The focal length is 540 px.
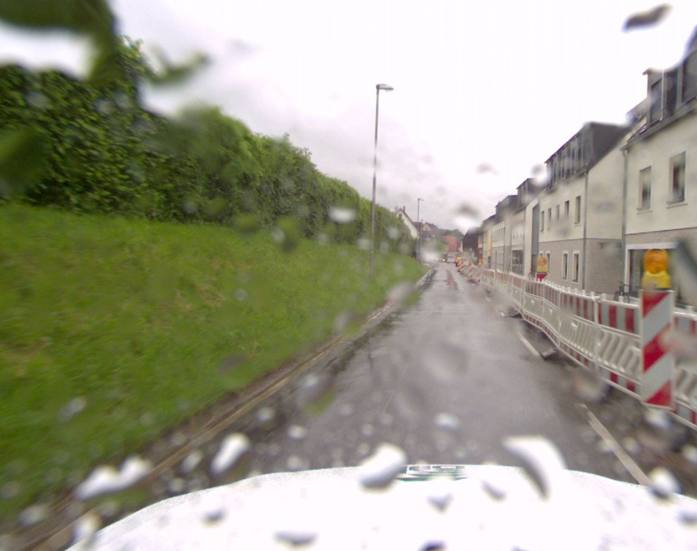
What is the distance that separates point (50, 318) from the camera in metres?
5.47

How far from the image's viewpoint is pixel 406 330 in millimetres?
11749

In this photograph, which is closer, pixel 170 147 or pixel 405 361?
pixel 405 361

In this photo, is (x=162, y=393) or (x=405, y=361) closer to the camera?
(x=162, y=393)

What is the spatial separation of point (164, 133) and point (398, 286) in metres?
14.7

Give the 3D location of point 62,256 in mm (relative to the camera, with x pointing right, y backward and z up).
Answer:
(-3065, -6359, 218)

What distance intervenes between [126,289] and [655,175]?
15.7 metres

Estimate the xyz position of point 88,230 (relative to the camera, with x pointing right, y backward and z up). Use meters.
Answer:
(-3.33, -7.56, 0.60)

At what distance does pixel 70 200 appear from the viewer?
9.83 m

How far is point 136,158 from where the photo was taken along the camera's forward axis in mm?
11228

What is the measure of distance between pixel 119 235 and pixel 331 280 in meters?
8.08

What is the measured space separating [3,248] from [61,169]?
4.15m

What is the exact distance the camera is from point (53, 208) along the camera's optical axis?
9030 millimetres

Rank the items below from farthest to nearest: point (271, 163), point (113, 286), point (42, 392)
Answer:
point (271, 163) → point (113, 286) → point (42, 392)

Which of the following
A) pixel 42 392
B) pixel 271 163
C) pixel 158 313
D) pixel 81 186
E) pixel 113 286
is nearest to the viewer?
pixel 42 392

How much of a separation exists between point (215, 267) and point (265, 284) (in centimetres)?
141

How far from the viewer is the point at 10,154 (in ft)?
28.0

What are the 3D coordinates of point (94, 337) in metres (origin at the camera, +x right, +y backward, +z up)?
(-2.38, -5.57, -0.58)

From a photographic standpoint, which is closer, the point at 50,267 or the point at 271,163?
the point at 50,267

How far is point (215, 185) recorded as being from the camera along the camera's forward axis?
48.0ft

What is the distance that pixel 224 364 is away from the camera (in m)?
6.61

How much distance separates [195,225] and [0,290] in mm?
6871

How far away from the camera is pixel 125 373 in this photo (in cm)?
530
